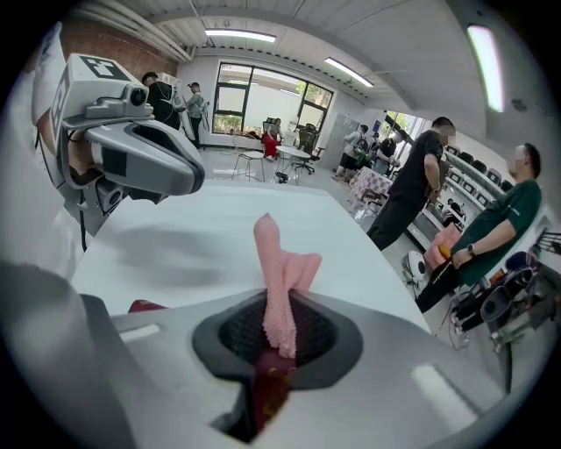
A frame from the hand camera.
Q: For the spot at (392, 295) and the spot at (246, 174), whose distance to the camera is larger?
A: The spot at (246, 174).
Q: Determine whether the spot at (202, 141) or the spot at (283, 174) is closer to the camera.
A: The spot at (283, 174).
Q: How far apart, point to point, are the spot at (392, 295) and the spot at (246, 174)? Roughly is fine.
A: 2.7 m.
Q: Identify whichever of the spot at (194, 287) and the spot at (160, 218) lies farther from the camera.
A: The spot at (160, 218).
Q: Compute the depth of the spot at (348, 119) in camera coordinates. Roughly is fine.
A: 3.4 m.
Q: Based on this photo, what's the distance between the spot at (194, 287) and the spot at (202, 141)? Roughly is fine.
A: 4.7 m.
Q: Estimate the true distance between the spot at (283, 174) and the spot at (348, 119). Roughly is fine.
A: 4.1 m.
